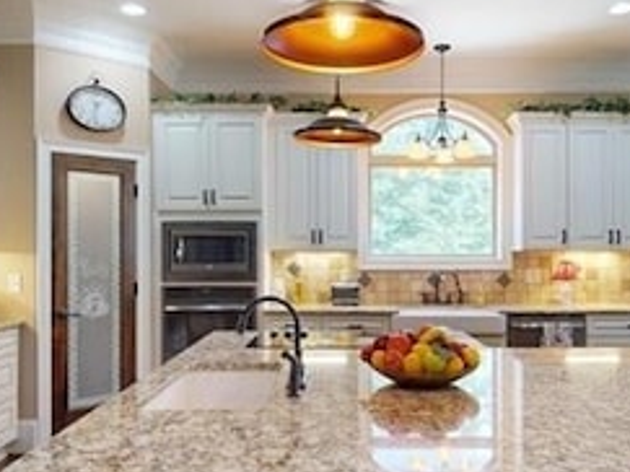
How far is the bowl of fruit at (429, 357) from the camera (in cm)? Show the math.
Edge pixels: (363, 362), (481, 345)
Actual size ≈ 35.3 cm
Size in the image = √((481 − 363)² + (362 − 345)²) = 119 px
Focal length ≈ 790 px
Distance = focal length × actual size ÷ size in the image = 790 × 35.3 ÷ 119 = 234.3 cm
